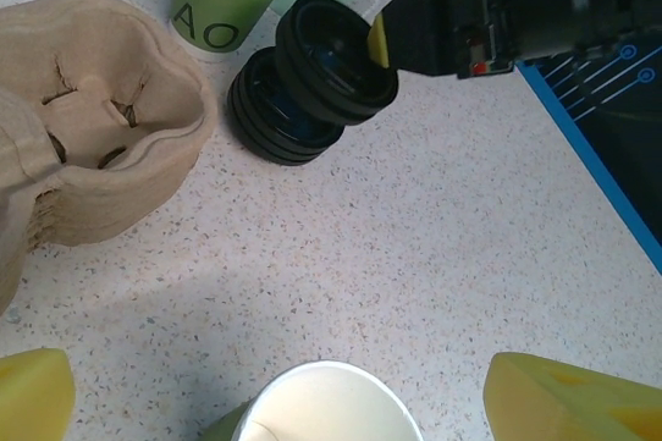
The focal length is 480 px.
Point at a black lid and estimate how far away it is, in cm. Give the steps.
Pixel: (326, 67)
Opposite edges: (296, 2), (364, 120)
Size in pixels = sqrt((364 - 296)^2 + (120 - 2)^2) = 136 px
Actual size ≈ 8.7 cm
Depth = focal length * actual size / size in pixels = 480 * 8.7 / 136 = 30.7 cm
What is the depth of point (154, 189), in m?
0.234
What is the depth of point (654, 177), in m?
0.596
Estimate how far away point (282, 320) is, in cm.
31.9
